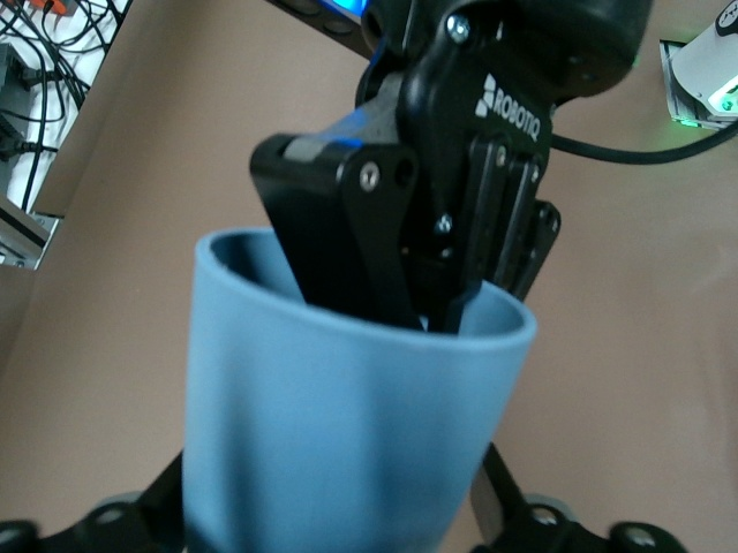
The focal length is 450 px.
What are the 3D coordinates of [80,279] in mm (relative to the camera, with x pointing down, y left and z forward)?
(-3, 363, 551)

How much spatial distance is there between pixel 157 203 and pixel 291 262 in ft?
1.79

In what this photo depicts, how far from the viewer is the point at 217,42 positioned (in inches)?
28.04

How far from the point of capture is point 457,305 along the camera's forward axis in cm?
14.5

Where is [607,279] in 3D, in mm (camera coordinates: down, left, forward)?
(-3, -334, 632)

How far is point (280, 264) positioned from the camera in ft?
0.48

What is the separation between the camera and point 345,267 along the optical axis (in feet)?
0.40

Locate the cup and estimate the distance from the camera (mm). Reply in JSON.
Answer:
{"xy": [346, 415], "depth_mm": 94}

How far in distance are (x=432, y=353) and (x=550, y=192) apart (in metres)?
0.66

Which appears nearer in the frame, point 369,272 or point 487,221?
point 369,272

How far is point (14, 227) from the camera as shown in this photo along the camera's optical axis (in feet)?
1.69

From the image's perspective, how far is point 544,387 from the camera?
0.56 metres

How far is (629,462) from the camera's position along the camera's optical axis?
0.54m

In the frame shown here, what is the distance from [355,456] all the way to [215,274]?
4.9 centimetres

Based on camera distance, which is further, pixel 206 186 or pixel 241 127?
pixel 241 127

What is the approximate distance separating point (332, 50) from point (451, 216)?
27.49 inches

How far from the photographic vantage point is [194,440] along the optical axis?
109 mm

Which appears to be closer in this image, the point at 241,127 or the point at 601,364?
the point at 601,364
